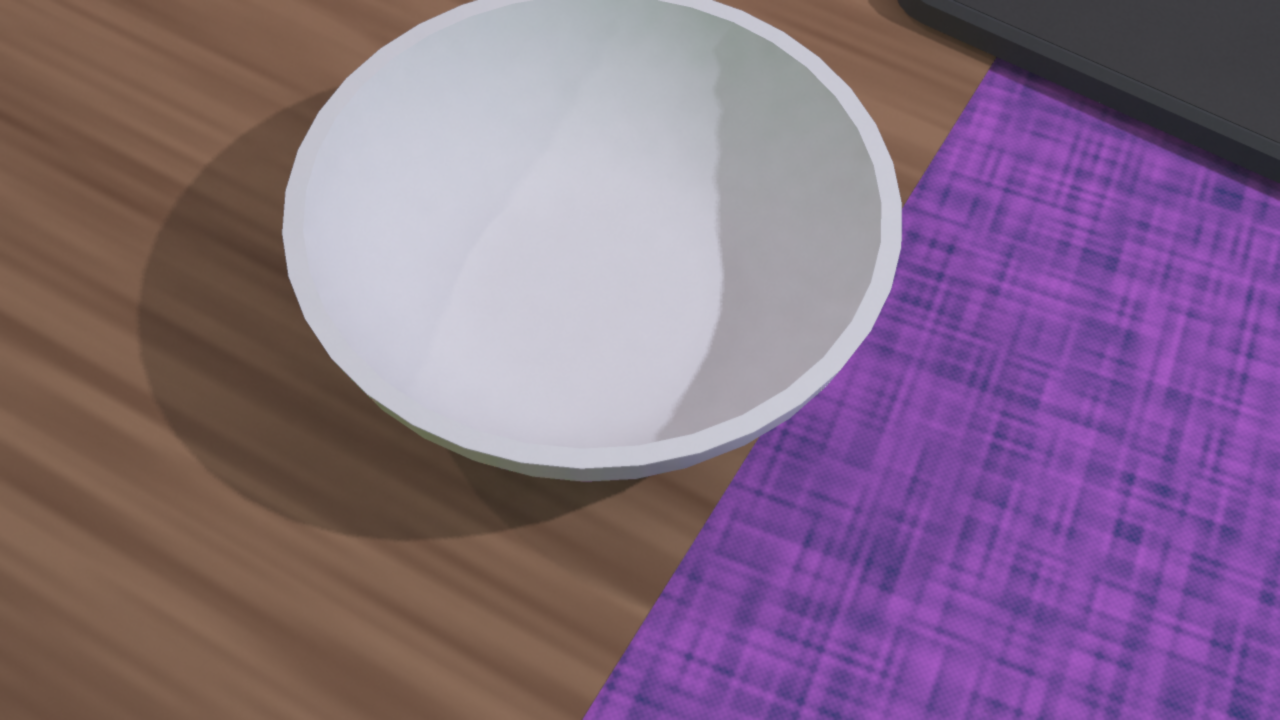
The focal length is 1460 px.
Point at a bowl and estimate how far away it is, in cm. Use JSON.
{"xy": [592, 232], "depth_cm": 24.6}
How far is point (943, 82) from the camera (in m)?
0.271
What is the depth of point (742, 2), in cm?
28.2
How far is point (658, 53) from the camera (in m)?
0.247
